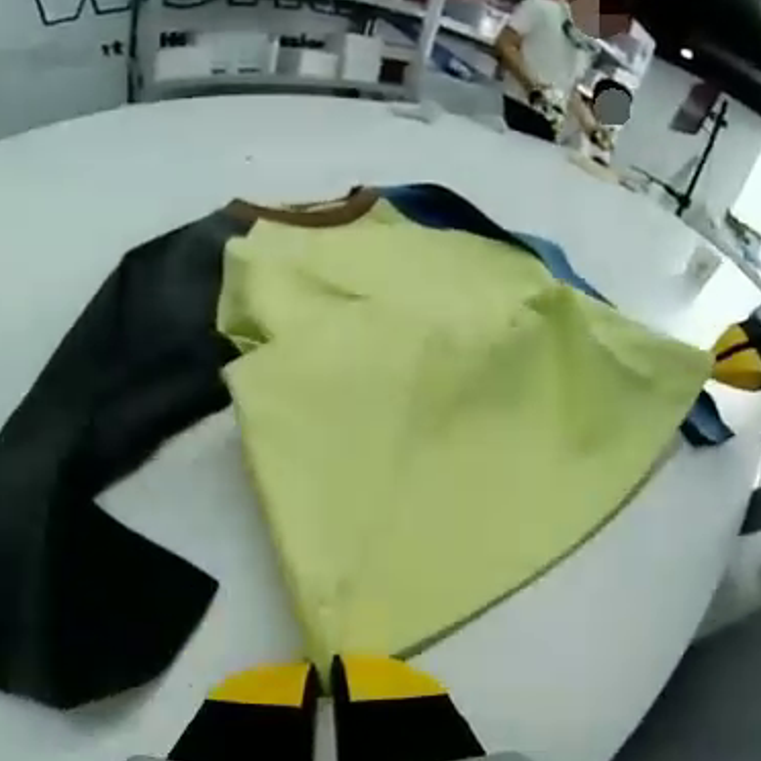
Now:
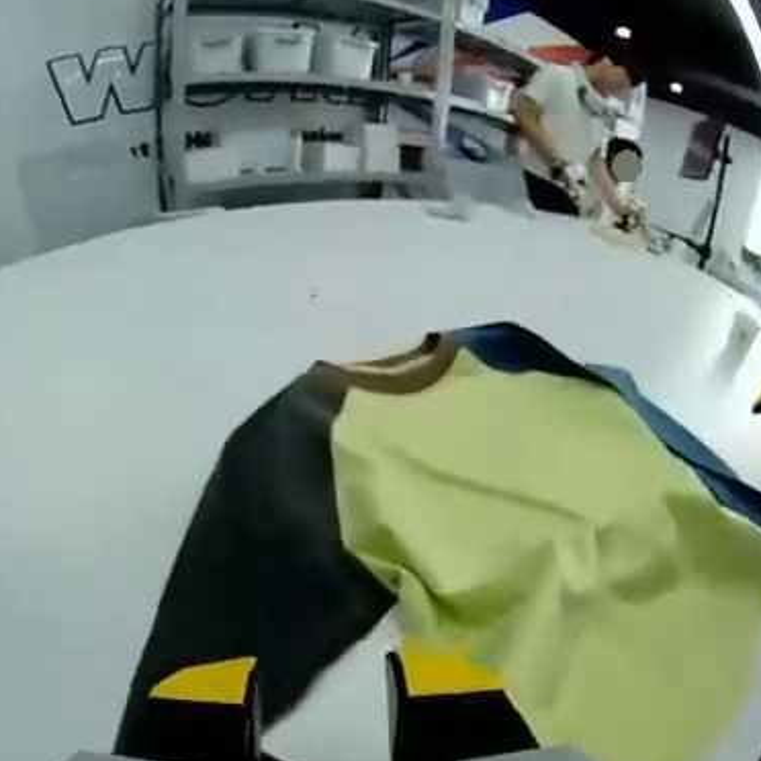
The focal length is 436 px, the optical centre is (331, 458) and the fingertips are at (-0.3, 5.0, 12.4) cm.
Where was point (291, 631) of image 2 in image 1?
[150, 396]
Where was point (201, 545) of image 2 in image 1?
[84, 332]
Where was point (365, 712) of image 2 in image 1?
[209, 487]
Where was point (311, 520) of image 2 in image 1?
[190, 311]
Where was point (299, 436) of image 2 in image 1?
[198, 251]
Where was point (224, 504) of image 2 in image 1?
[113, 301]
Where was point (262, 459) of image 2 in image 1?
[158, 267]
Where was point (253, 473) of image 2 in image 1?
[146, 277]
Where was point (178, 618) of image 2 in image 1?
[51, 389]
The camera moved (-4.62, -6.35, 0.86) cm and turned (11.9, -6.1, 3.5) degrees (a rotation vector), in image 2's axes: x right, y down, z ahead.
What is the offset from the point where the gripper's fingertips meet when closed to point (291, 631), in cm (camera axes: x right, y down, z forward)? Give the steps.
In image 1: (150, 396)
Lens distortion: too large to triangulate
Depth ≈ 19.1 cm
Right of the camera ≈ -1.9 cm
Down from the camera ≈ 8.0 cm
From the fingertips = (right, down, depth) - fingertips = (-1.9, 8.0, 19.1) - (-0.3, 5.0, 12.4) = (-1.6, 3.0, 6.7) cm
Between the fingers? no
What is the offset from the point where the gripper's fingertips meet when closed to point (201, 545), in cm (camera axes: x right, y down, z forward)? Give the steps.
In image 1: (84, 332)
Lens distortion: too large to triangulate
Depth ≈ 21.9 cm
Right of the camera ≈ -6.8 cm
Down from the camera ≈ 4.6 cm
From the fingertips = (right, down, depth) - fingertips = (-6.8, 4.6, 21.9) - (-0.3, 5.0, 12.4) = (-6.5, -0.4, 9.5) cm
Between the fingers? no
